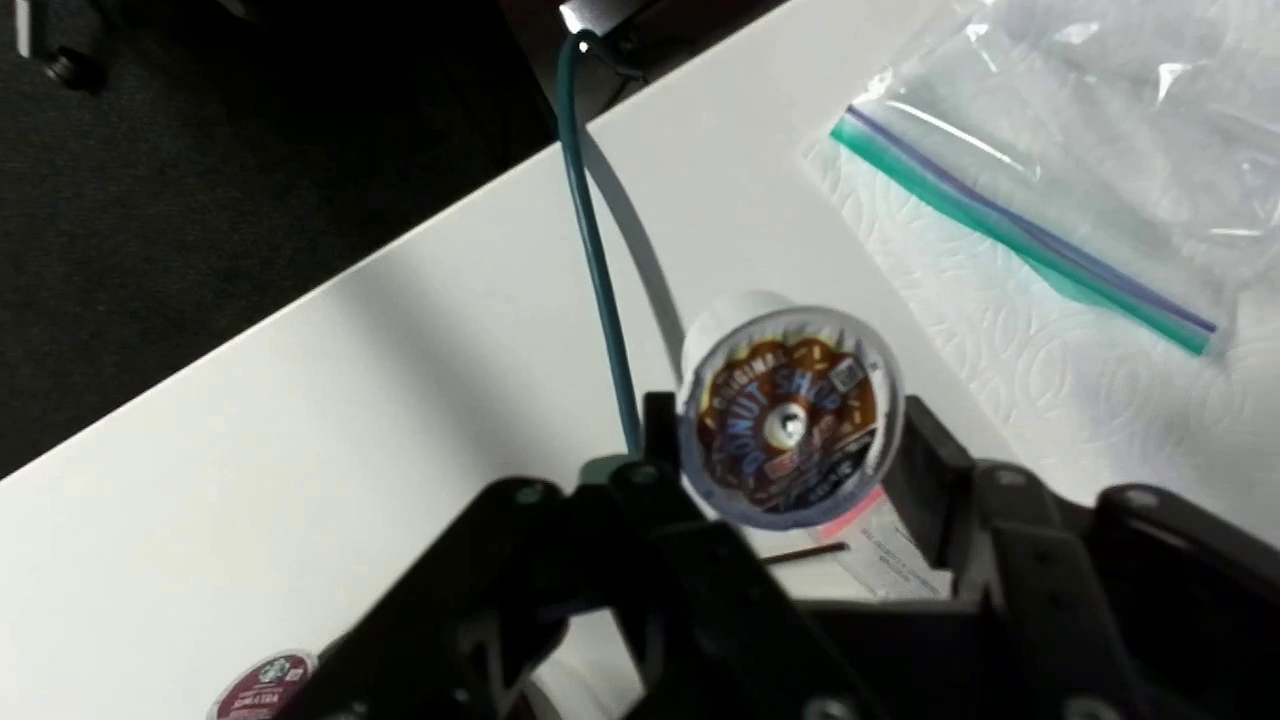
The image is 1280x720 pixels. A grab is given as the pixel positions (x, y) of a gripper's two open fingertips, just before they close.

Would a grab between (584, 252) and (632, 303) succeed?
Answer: No

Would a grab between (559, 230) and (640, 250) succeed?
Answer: Yes

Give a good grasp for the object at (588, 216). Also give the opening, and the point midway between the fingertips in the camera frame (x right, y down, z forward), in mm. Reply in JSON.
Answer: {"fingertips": [[577, 281], [638, 267]], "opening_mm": 30, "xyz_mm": [-17, -41, 340]}

